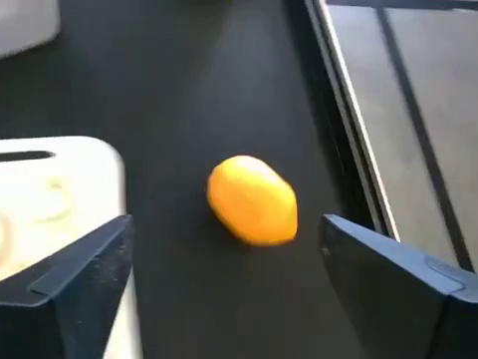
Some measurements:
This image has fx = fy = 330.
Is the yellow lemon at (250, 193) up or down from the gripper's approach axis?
Down
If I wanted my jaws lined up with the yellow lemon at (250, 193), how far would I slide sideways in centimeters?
Right by 2.2 centimeters
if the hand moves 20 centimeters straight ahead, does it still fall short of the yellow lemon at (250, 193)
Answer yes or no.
No
